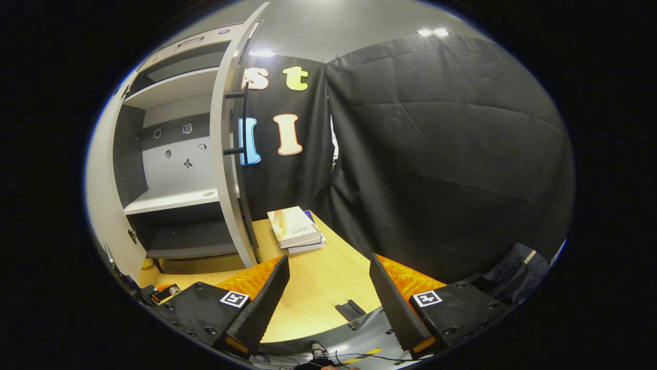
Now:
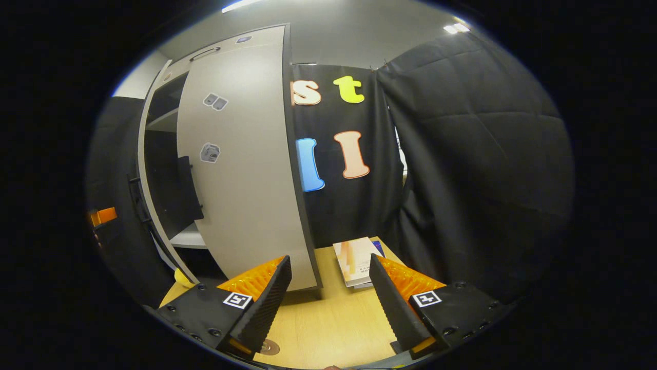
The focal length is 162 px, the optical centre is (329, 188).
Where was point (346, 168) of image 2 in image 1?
[281, 146]
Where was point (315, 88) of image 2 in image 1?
[265, 75]
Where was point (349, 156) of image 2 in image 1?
[285, 136]
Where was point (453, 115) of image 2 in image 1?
[381, 104]
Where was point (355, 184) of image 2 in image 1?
[289, 161]
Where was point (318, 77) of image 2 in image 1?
[271, 66]
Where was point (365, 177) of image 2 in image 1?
[298, 154]
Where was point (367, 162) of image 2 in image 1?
[301, 142]
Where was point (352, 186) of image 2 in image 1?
[286, 162]
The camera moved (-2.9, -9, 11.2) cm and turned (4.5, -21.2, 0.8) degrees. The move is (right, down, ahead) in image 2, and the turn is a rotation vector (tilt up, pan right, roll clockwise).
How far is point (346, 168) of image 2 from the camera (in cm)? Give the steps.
In image 1: (281, 146)
Lens distortion: too large to triangulate
Estimated depth ~ 92.0 cm
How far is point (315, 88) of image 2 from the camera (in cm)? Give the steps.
In image 1: (265, 75)
Lens distortion: too large to triangulate
Estimated depth ~ 81.2 cm
